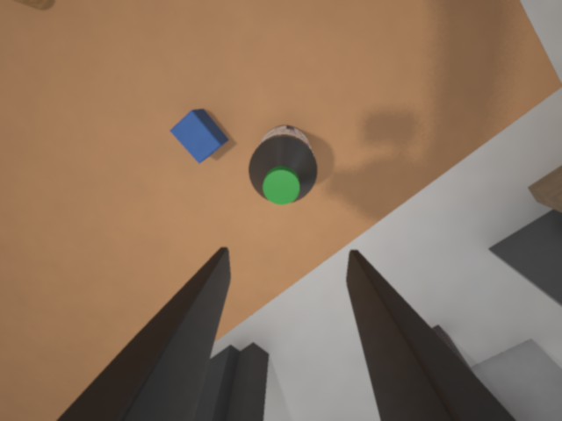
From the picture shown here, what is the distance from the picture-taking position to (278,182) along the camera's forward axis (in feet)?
0.687

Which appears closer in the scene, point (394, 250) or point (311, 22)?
point (311, 22)

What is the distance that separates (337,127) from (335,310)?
151.8 cm

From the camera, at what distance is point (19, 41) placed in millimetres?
320

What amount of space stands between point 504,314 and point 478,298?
0.230 metres

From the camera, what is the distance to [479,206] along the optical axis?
4.361 feet

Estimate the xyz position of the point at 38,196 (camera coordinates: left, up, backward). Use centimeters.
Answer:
(38.0, 2.1, -40.4)

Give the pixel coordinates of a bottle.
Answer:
(285, 156)

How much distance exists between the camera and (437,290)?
1.551 m

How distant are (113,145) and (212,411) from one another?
1590mm

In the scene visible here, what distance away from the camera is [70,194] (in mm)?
401

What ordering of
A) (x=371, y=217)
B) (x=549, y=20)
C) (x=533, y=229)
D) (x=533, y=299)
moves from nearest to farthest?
(x=371, y=217) < (x=549, y=20) < (x=533, y=229) < (x=533, y=299)

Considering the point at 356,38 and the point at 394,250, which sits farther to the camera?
the point at 394,250

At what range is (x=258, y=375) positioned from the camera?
1.615m

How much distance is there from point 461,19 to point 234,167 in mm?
326

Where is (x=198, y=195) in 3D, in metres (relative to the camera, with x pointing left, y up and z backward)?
(0.125, 0.023, -0.394)

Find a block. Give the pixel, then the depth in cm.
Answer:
[199, 134], 31.3 cm

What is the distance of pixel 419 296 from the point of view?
5.164ft

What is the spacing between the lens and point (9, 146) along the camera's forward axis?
373 millimetres
